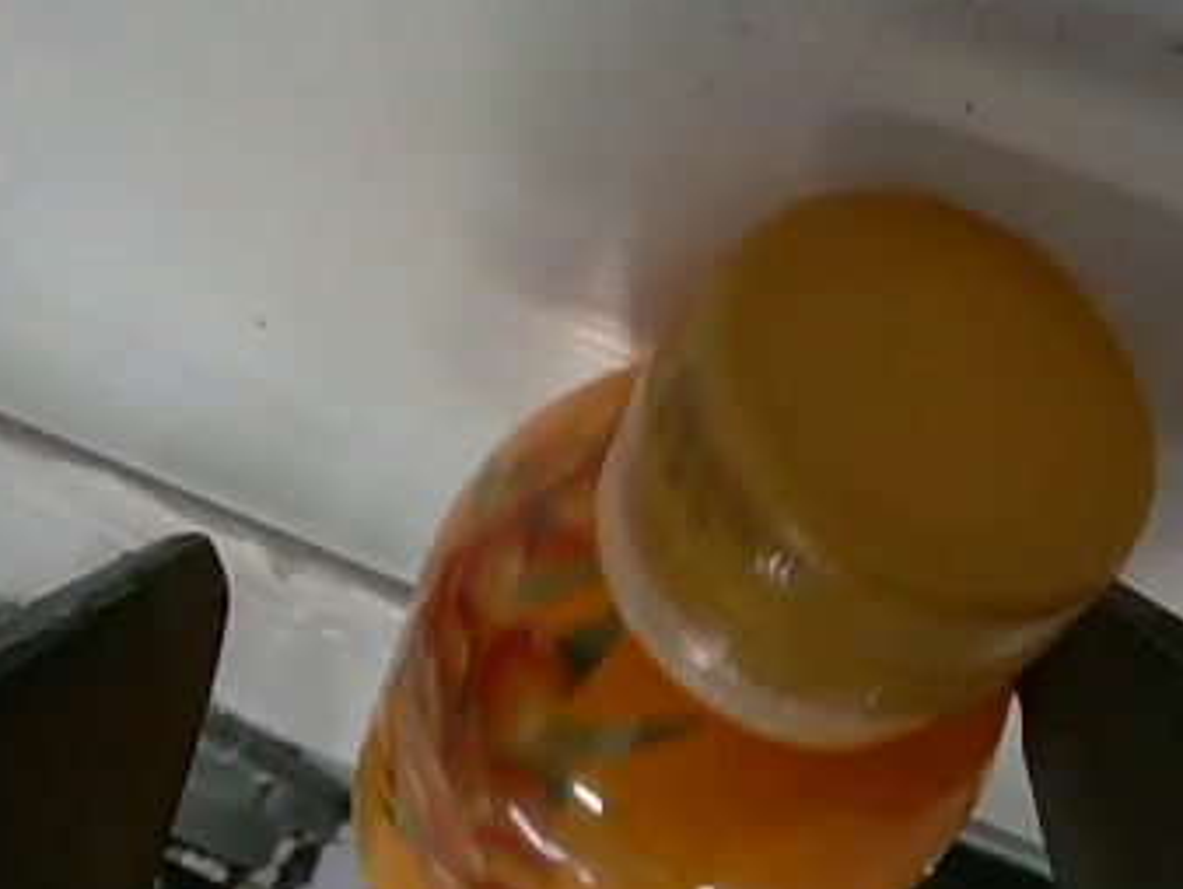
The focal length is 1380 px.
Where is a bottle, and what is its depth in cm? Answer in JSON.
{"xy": [736, 600], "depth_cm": 10.2}
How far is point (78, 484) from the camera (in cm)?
39.1
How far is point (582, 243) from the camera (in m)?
0.149
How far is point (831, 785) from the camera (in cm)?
11.8
